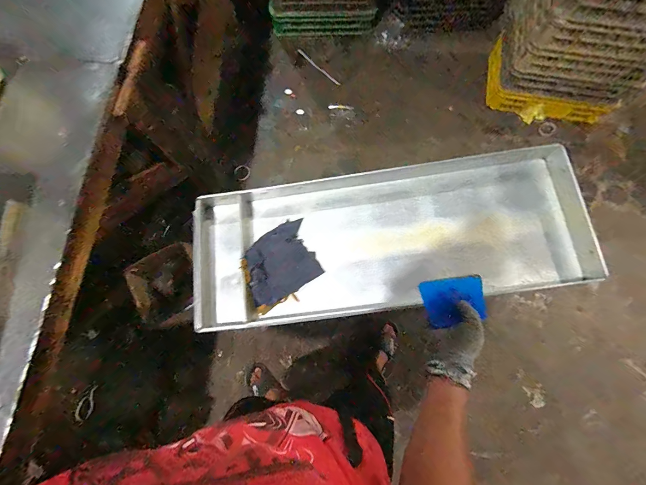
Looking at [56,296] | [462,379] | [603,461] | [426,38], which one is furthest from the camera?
[426,38]

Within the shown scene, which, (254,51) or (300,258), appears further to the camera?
(254,51)

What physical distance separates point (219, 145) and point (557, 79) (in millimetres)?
1722

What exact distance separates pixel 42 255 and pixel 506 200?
1.165 meters

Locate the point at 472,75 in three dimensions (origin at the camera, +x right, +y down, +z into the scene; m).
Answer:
(0.911, -1.018, 1.805)

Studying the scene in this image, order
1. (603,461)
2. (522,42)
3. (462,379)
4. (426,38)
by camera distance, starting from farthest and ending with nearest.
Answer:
(426,38)
(522,42)
(603,461)
(462,379)

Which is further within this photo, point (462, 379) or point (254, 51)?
point (254, 51)

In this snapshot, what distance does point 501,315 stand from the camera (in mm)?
1516

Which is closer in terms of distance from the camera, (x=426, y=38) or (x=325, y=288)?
(x=325, y=288)

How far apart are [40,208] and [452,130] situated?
2.035 meters

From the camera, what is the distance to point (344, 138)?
1.788m

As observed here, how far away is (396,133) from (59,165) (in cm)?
185.0

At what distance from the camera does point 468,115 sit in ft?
6.049

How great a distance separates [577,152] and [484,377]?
1716 millimetres

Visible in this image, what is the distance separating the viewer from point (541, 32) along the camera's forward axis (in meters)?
1.368

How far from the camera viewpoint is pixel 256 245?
0.797 meters

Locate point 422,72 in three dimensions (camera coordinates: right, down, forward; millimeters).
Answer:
(637, -1092, 1900)

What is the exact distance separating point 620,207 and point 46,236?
272.6cm

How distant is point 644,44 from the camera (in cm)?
125.7

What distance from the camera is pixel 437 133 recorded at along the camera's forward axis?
1969mm

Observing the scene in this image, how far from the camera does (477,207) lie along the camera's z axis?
790mm

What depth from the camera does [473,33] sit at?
178.1 cm

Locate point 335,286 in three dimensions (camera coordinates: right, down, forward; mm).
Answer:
(32, 114, 775)
